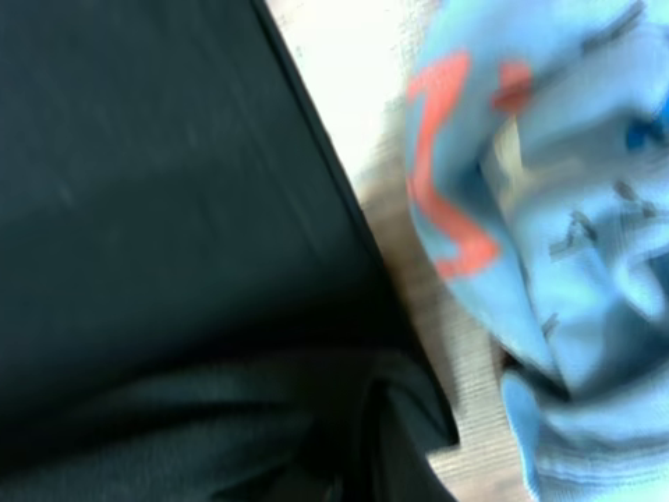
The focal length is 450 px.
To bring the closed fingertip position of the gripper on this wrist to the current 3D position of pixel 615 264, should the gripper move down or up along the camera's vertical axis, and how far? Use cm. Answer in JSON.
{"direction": "up", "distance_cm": 3.2}

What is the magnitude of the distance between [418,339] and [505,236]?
3.05 inches

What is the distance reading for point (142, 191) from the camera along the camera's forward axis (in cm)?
17.2

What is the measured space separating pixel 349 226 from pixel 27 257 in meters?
0.138

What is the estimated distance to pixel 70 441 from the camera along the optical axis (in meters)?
0.220

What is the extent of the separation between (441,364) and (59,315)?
0.165 meters

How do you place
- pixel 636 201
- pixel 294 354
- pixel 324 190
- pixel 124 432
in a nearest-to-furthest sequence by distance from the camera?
pixel 636 201
pixel 324 190
pixel 294 354
pixel 124 432

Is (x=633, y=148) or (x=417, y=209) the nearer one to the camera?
(x=633, y=148)

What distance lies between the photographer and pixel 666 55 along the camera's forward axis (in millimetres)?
86

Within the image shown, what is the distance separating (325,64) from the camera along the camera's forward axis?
0.143 metres

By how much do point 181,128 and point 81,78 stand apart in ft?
0.126

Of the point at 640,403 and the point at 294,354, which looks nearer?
the point at 640,403

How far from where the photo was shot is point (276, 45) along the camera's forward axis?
144mm

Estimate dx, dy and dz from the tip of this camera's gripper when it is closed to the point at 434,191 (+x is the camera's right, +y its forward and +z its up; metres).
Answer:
(0.019, 0.010, 0.048)

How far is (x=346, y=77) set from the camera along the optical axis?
0.143m

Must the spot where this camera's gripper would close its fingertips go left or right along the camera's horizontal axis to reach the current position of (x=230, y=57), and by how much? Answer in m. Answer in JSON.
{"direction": "left", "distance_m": 0.038}

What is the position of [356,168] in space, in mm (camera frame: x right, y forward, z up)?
(8, 153, 28)

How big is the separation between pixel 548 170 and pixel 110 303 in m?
0.178

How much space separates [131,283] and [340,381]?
0.095m

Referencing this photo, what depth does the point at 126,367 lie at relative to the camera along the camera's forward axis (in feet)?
0.674

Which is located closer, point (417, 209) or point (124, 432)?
point (417, 209)

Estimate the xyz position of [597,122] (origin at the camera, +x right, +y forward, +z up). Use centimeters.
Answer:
(5.5, 9.1, 2.7)

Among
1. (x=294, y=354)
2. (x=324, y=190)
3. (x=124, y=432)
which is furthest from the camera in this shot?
(x=124, y=432)

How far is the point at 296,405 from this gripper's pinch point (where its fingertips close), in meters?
0.102

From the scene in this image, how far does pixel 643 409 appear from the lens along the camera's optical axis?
102mm

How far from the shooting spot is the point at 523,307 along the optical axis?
11.3cm

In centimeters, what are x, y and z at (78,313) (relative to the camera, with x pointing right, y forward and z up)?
(-11.0, 20.1, -2.7)
